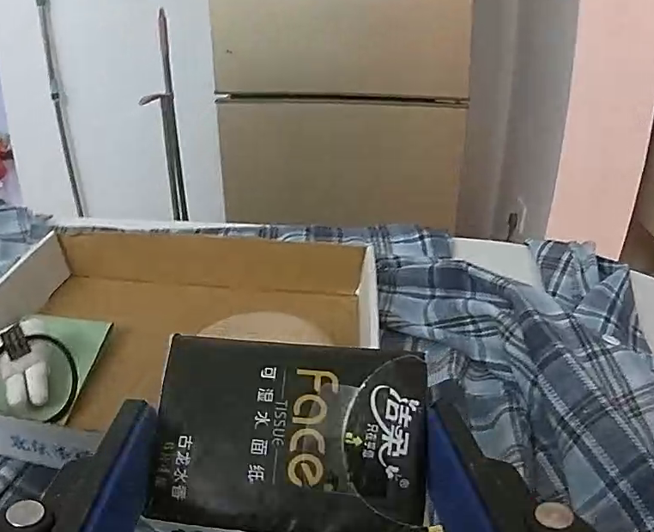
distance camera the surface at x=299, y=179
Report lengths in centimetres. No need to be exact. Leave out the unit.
113
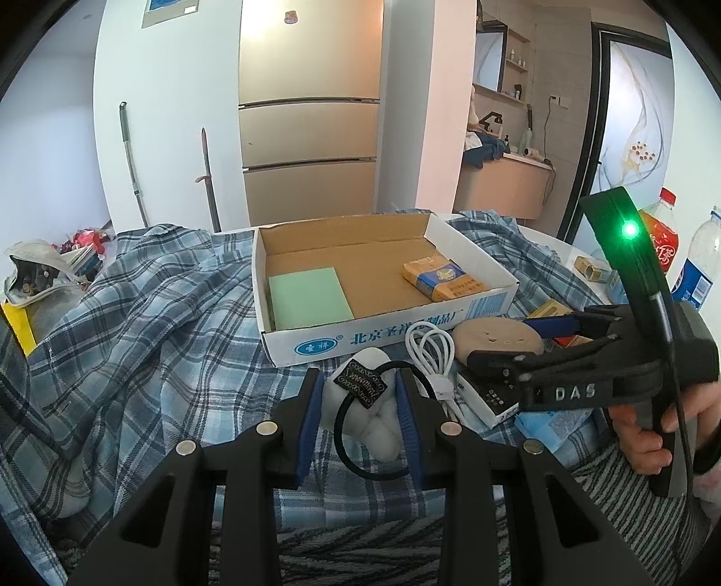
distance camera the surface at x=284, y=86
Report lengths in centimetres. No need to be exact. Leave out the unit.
72
